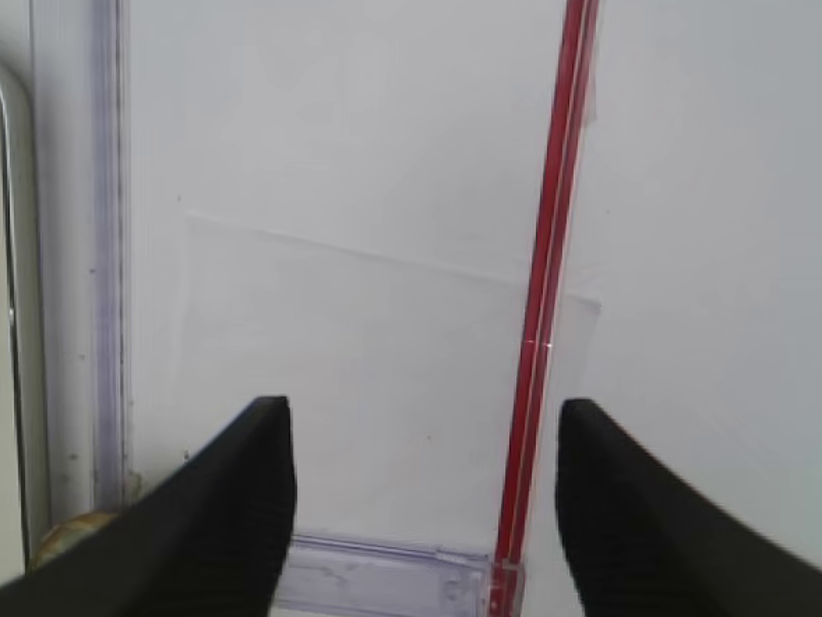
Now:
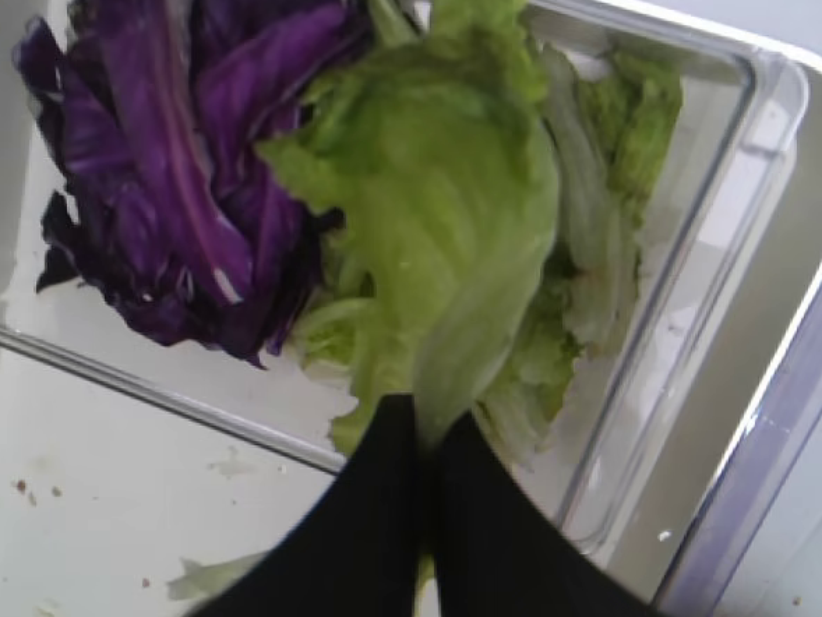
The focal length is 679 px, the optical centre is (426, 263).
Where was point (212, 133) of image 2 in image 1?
out of view
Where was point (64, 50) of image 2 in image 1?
out of view
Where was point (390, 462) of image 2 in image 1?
on the gripper
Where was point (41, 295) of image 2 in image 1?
out of view
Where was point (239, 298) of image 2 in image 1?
out of view
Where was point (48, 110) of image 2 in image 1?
out of view
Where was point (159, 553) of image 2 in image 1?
out of view
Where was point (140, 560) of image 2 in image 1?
out of view
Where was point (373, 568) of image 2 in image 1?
on the gripper
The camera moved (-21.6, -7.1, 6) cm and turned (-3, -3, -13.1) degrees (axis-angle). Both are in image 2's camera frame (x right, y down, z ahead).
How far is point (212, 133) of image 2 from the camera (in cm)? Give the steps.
Match in image 1: out of view, so can't triangulate
Depth ~ 18.5 cm
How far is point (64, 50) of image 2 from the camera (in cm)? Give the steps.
Match in image 1: out of view, so can't triangulate
Depth ~ 20.2 cm
